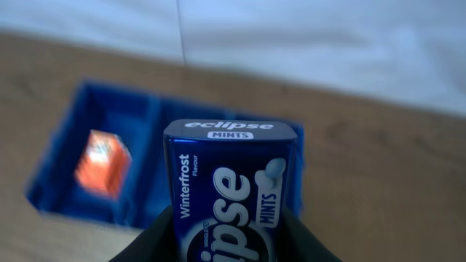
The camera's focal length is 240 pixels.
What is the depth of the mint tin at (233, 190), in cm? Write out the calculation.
Actual size ~ 3.4 cm
Endpoints: (170, 190), (287, 190)
Size in the image = 287 - 170 = 117 px
Depth = focal length * actual size / size in the image = 240 * 3.4 / 117 = 7.0 cm
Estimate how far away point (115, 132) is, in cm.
36.6
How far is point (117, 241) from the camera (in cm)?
31.1
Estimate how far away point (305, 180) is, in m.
0.376
